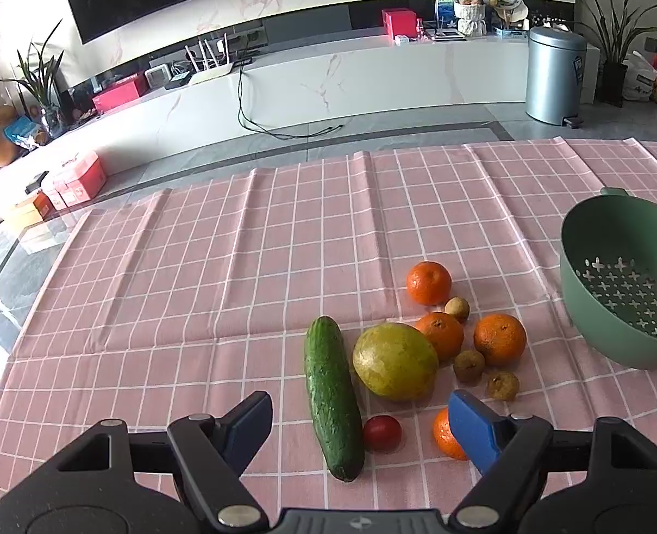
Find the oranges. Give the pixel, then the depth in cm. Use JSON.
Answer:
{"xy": [500, 339], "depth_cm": 30.9}

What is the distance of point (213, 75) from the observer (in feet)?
5.161

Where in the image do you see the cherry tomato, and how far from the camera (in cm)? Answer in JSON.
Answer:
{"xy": [382, 432], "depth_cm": 28.8}

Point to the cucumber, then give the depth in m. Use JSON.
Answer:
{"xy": [333, 398], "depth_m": 0.299}

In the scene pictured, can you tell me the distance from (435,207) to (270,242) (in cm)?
21.2

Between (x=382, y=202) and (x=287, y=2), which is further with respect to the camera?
(x=287, y=2)

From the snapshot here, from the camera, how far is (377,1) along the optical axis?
5.194ft

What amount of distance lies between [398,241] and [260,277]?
165 millimetres

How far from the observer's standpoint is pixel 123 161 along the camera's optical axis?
1.768 metres

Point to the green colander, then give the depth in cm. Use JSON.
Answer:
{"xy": [646, 271], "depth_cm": 35.3}

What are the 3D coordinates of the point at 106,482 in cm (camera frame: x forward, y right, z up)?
(6.1, -4.4, -4.0)

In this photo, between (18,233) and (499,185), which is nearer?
(499,185)

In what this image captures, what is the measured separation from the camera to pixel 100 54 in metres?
1.599

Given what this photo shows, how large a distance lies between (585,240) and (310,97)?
1.490 metres

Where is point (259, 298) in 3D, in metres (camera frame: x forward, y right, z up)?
(0.438, -0.075, -0.034)

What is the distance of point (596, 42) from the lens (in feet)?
4.871

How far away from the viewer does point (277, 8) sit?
1566mm

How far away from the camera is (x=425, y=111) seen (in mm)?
1651

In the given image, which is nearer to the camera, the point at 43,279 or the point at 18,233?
the point at 43,279

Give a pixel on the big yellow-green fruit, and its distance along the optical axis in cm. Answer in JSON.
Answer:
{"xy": [394, 361], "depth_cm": 29.0}

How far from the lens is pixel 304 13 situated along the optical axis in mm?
1616

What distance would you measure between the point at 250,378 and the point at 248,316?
0.243 feet
